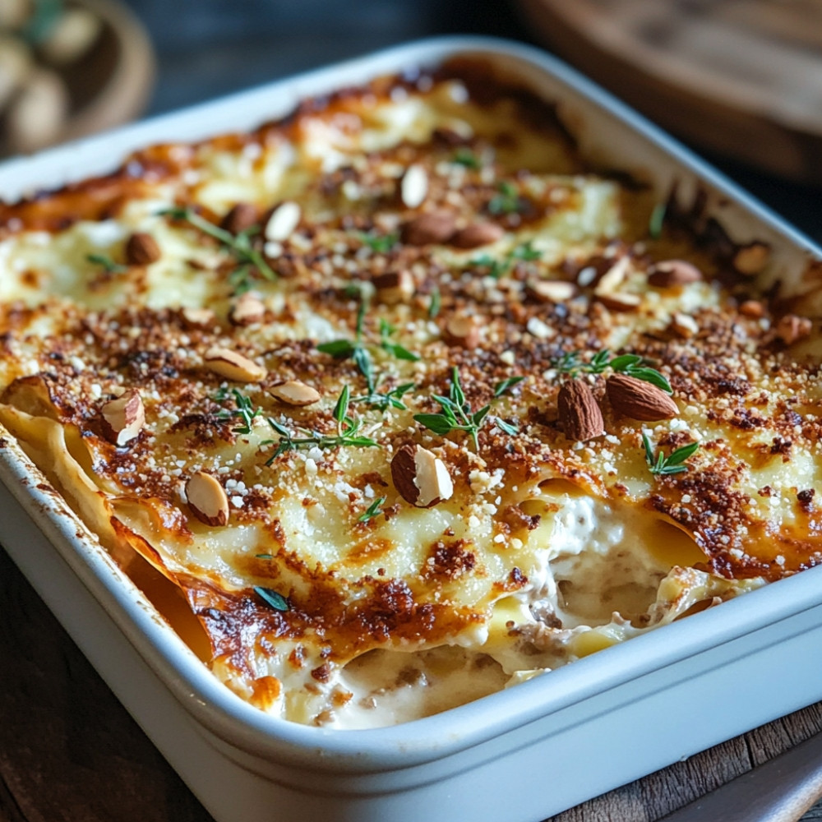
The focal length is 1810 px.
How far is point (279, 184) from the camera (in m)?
0.67
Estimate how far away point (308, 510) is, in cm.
51.5
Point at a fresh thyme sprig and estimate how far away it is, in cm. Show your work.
Pixel: (613, 363)
Opposite edges: (554, 360), (670, 383)
Size in pixels = sqrt((670 - 554)**2 + (383 - 360)**2) = 118 px
Actual size ~ 3.6 cm
Distance from the camera = focal length * actual size / size in pixels = 1810 * 3.6 / 118 = 55.2 cm
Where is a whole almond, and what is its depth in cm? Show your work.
Pixel: (639, 399)
Opposite edges: (605, 385), (676, 414)
Size in pixels = sqrt((676 - 605)**2 + (414 - 385)**2) = 77 px
Actual size ~ 2.3 cm
Distance from the camera = focal length * actual size / size in pixels = 1810 * 2.3 / 77 = 54.1 cm
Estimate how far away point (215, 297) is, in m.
0.60
